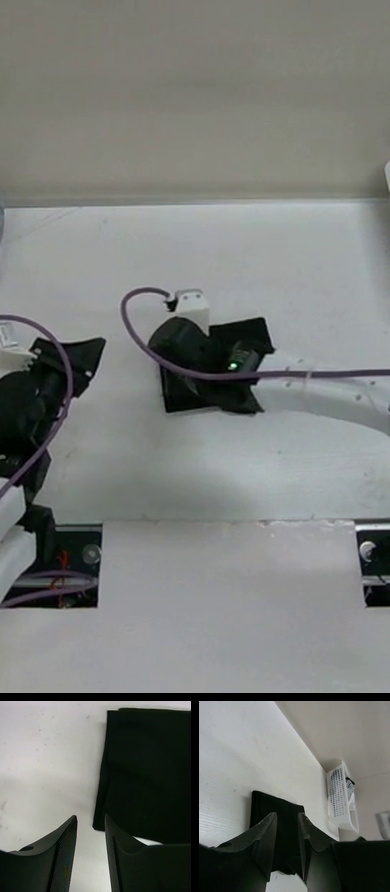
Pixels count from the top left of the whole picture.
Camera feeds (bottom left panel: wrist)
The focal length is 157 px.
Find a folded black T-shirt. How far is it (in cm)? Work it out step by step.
Position in the image: (163, 772)
Opposite edges: (157, 840), (163, 709)
Apparent size = √((163 - 157)² + (840 - 709)²) = 131 px
Real size ≈ 17.7 cm
Distance = focal length × real size / apparent size = 157 × 17.7 / 131 = 21.2 cm
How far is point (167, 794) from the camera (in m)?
0.211
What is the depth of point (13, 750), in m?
0.256
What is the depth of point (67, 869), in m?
0.108
